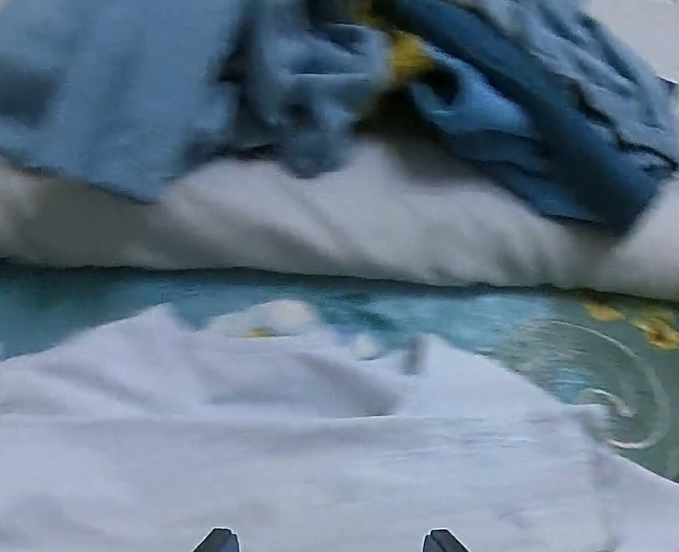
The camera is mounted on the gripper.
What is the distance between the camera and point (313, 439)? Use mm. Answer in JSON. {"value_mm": 307}
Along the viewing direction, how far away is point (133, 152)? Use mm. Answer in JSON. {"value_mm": 290}
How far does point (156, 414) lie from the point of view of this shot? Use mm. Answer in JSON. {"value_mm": 301}
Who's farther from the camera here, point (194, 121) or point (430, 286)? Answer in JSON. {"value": "point (430, 286)"}
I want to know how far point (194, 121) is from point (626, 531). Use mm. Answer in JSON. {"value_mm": 328}
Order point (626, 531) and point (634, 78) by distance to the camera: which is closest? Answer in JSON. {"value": "point (626, 531)"}
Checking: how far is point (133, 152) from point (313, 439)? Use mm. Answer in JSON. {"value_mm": 172}
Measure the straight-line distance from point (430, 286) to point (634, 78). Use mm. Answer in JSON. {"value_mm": 286}
